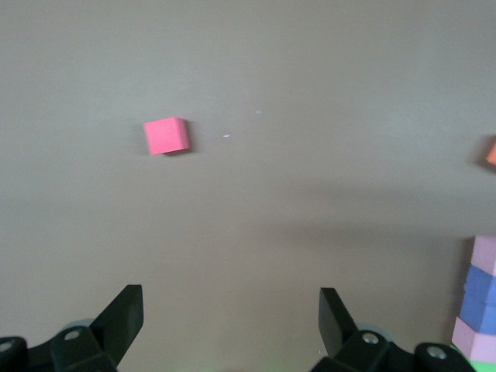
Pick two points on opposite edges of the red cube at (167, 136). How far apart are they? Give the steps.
True size ≈ 6.4 cm
Edge pixels: (165, 118), (170, 154)
Apparent size = sqrt((170 - 165)^2 + (154 - 118)^2) = 36 px
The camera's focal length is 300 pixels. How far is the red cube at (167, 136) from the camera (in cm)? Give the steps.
Distance from the camera = focal length * true size / apparent size = 300 * 6.4 / 36 = 53.3 cm
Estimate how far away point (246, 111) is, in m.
0.595
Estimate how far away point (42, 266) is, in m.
0.652
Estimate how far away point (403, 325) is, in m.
0.656
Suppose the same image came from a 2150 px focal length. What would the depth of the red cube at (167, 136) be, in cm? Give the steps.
Distance from the camera = focal length * true size / apparent size = 2150 * 6.4 / 36 = 382.2 cm
